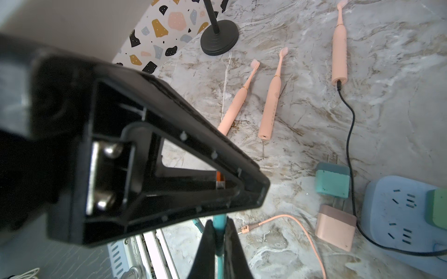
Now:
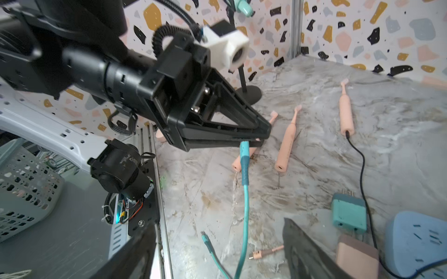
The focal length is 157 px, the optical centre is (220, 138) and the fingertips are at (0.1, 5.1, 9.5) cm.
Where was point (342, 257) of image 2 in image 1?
[323, 226]
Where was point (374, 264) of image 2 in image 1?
[351, 231]
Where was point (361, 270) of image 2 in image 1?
[338, 237]
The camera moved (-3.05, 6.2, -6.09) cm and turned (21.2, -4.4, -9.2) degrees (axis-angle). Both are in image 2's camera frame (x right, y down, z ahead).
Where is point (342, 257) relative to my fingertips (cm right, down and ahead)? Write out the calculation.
Same point in image 1: (323, 226)
Lens distortion: small
Corrected for the turn = (323, 226) rotated by (-21.2, 4.4, 9.2) degrees = (361, 369)
Shift in y = 369 − 257 = 112 px
Pixels from centre = 369 − 138 = 231 px
Depth = (focal length × move down − pixels from centre × move ahead) ÷ shift = (157 × 6.2 − 231 × (-6.09)) ÷ 112 = (973.4 − (-1406.79)) ÷ 112 = 2380.19 ÷ 112 = 21.3 cm
Right of the camera ≈ 16.7 cm
Down from the camera ≈ 15.1 cm
From the fingertips = (right, down, depth) − fingertips = (16.7, 15.1, 21.3) − (0.1, 5.1, 9.5) = (16.6, 10.0, 11.8) cm
Between the fingers? no
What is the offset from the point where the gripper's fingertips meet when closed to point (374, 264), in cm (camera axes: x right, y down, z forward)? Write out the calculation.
Same point in image 1: (351, 231)
Lens distortion: small
Corrected for the turn = (351, 231) rotated by (-21.2, 4.4, 9.2) degrees = (410, 393)
Shift in y = 393 − 264 = 129 px
Pixels from centre = 393 − 138 = 255 px
Depth = (focal length × move down − pixels from centre × move ahead) ÷ shift = (157 × 6.2 − 255 × (-6.09)) ÷ 129 = (973.4 − (-1552.95)) ÷ 129 = 2526.35 ÷ 129 = 19.6 cm
Right of the camera ≈ 19.4 cm
Down from the camera ≈ 14.7 cm
From the fingertips = (right, down, depth) − fingertips = (19.4, 14.7, 19.6) − (0.1, 5.1, 9.5) = (19.3, 9.6, 10.1) cm
Between the fingers? no
